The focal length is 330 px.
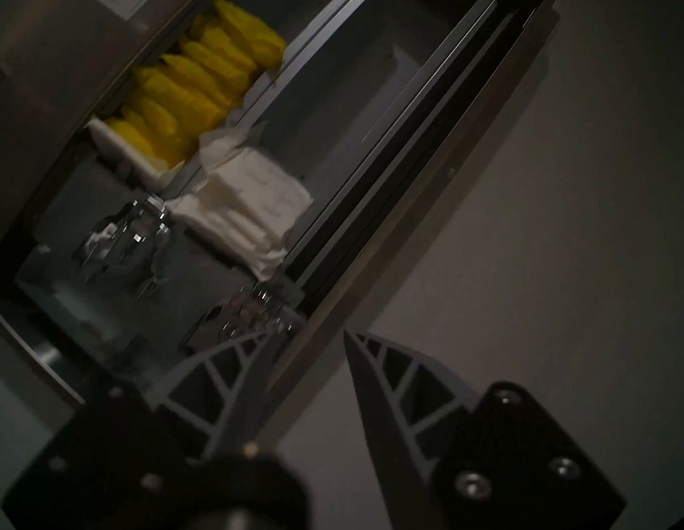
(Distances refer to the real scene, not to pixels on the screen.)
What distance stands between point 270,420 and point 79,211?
274 mm

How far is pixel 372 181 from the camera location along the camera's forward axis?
1.012 feet

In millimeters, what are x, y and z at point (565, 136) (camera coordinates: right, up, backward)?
(271, 151, -368)

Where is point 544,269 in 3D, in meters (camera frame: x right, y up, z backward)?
(0.227, -0.007, -0.365)

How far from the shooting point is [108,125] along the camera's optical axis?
25.7 centimetres

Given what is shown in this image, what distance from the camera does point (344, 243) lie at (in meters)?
0.30

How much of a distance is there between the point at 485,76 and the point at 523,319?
10.22 inches

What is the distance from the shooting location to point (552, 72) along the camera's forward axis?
0.36 m

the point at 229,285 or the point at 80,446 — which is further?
the point at 229,285

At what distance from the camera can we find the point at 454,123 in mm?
299

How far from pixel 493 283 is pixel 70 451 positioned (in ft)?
1.22

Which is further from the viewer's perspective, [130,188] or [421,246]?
[421,246]

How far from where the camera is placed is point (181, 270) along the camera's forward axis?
27.5cm

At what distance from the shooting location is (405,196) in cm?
27.9

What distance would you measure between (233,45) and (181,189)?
15.0 cm

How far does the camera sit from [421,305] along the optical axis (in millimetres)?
345

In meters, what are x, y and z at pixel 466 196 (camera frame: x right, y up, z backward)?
(0.134, 0.072, -0.349)

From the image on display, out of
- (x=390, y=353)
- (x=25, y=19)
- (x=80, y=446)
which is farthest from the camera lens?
(x=25, y=19)

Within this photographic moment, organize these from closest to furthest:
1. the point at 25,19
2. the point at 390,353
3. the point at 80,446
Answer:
the point at 80,446
the point at 390,353
the point at 25,19

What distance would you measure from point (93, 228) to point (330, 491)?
35.4 cm

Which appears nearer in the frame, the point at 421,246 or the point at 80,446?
the point at 80,446

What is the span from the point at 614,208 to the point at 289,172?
0.40 m

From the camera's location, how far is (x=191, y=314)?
0.911ft
